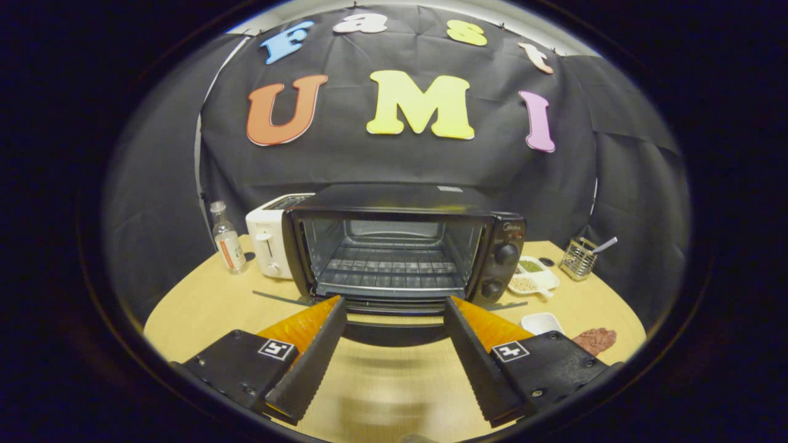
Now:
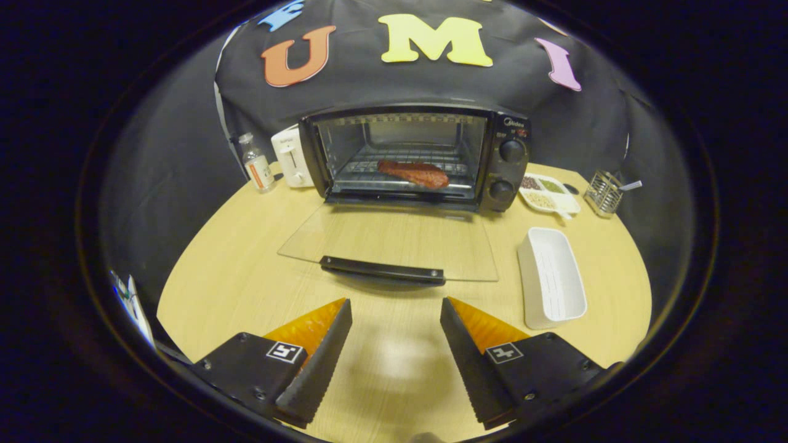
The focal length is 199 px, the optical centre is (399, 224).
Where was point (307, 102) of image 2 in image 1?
[285, 171]
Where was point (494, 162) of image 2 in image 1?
[488, 267]
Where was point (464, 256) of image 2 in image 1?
hidden
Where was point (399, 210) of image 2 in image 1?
[388, 315]
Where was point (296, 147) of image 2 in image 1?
[274, 236]
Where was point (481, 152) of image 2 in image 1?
[475, 258]
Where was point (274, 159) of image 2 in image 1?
[245, 233]
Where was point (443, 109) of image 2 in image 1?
[445, 218]
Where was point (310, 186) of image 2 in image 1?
[288, 278]
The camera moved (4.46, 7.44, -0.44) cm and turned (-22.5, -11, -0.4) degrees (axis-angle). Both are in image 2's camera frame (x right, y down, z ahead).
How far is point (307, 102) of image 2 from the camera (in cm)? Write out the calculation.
Match in image 1: (285, 171)
Lens distortion: too large to triangulate
Depth by eye ~ 50.4 cm
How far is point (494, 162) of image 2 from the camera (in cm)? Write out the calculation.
Match in image 1: (488, 267)
Lens distortion: too large to triangulate
Depth by eye ~ 24.7 cm
